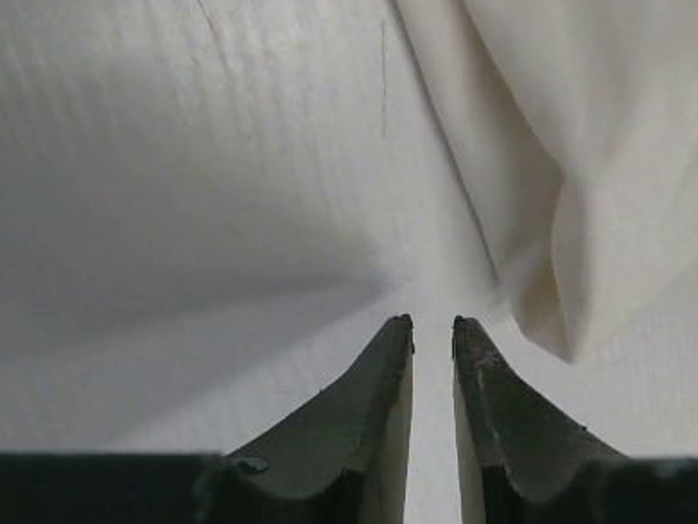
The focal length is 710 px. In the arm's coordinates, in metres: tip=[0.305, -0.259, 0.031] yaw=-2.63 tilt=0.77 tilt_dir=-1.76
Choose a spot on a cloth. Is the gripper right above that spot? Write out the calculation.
Cloth: at (663, 8)
Going straight down, the gripper lands at: (392, 305)
Offset right in the picture ~ 0.056 m
Offset up in the picture ~ 0.066 m
Picture right, in the arm's axes = (cos(yaw), sin(yaw)) = (cos(-2.63), sin(-2.63)) = (-0.872, -0.490)
Picture up, in the arm's axes = (-sin(yaw), cos(yaw)) = (0.490, -0.872)
Move = offset right * picture right + offset up * picture up = 0.056 * (-0.872, -0.490) + 0.066 * (0.490, -0.872) = (-0.016, -0.085) m
New position = tip + move = (0.305, -0.259) + (-0.016, -0.085) = (0.289, -0.344) m
Distance to move = sqrt((-0.016)**2 + (-0.085)**2) = 0.086 m
Lined up (within 0.02 m)? 0.086 >= 0.02, so no
